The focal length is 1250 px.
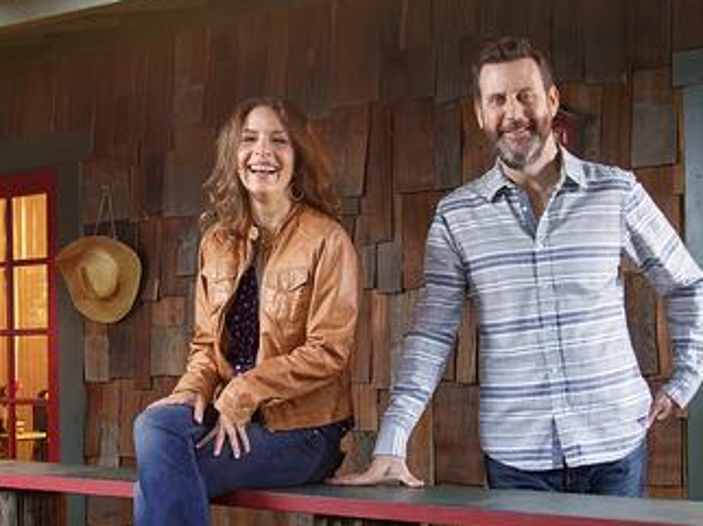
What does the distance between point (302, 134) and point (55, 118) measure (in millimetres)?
2991

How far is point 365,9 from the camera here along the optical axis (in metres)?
4.65

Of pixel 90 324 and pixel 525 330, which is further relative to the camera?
pixel 90 324

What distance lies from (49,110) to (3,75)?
1.20 feet

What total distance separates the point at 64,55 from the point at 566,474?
3.59m

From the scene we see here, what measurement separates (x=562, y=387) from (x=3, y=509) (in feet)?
4.78

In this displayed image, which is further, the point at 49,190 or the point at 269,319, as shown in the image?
the point at 49,190

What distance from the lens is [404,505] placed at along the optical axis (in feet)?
8.02

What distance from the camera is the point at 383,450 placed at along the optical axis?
272 centimetres

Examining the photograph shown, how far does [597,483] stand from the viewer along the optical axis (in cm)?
265

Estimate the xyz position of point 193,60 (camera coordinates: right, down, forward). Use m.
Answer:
(-0.65, -0.84, 5.11)

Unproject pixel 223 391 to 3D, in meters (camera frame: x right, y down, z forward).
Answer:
(-0.28, 0.28, 2.70)

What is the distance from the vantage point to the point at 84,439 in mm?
5372

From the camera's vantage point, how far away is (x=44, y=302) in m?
5.64

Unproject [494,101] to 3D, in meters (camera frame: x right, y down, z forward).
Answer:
(0.29, -0.34, 2.63)

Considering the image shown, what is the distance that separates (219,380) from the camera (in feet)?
9.34

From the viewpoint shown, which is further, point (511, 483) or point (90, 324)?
point (90, 324)

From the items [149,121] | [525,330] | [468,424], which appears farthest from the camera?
[149,121]

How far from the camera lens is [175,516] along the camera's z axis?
2728 mm

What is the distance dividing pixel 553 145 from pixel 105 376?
3.10 metres

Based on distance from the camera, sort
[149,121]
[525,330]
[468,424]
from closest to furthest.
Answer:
1. [525,330]
2. [468,424]
3. [149,121]

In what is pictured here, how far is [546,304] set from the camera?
104 inches

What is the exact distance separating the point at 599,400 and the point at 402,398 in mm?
415
